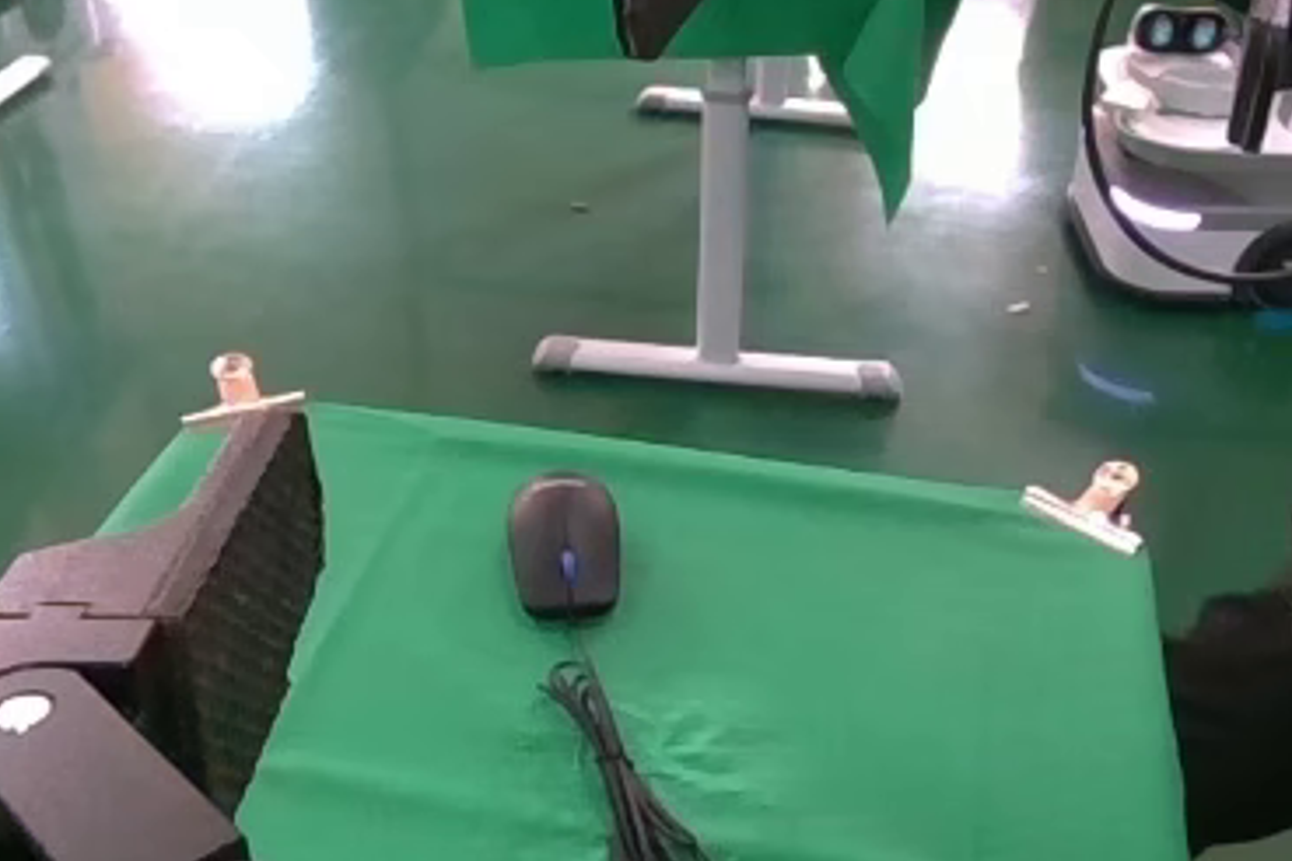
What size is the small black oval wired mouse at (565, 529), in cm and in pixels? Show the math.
Real size ≈ 7.8 cm
Endpoints: (565, 477), (565, 617)
Apparent size = 617 - 477 = 140 px
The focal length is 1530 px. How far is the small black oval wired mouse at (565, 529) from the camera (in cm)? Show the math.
Depth = focal length × real size / apparent size = 1530 × 7.8 / 140 = 85.2 cm
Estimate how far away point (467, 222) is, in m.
2.780
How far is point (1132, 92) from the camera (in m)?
2.664
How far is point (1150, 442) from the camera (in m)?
2.308
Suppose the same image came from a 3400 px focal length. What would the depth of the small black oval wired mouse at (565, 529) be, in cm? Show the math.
Depth = focal length × real size / apparent size = 3400 × 7.8 / 140 = 189.4 cm
